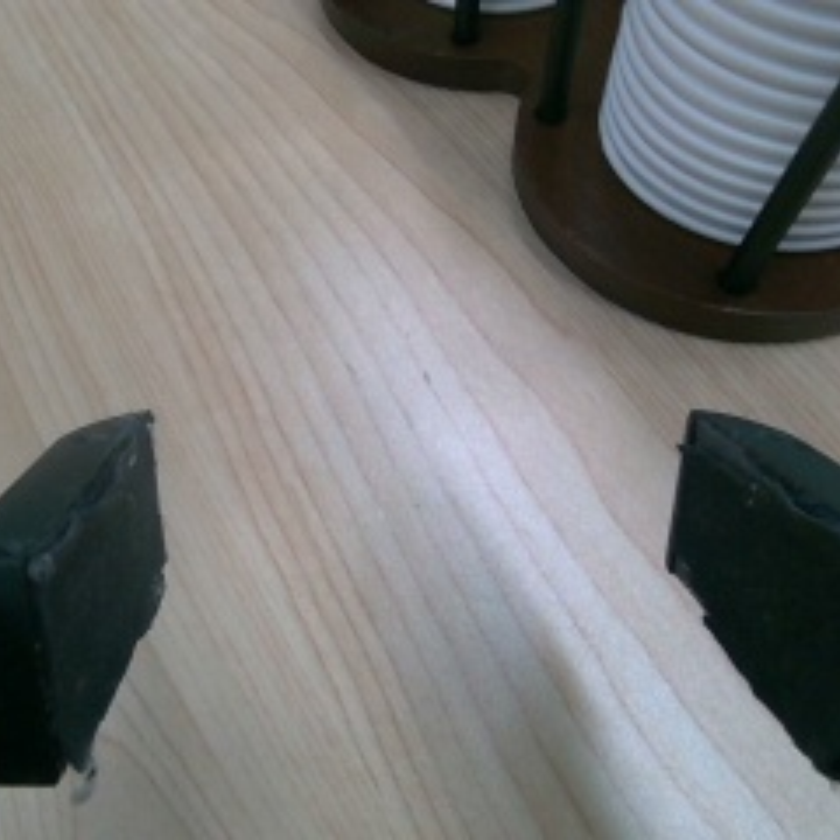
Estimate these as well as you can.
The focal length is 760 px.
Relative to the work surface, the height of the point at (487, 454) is 0 mm.
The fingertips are 47 mm off the work surface.
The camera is 150 mm above the work surface.
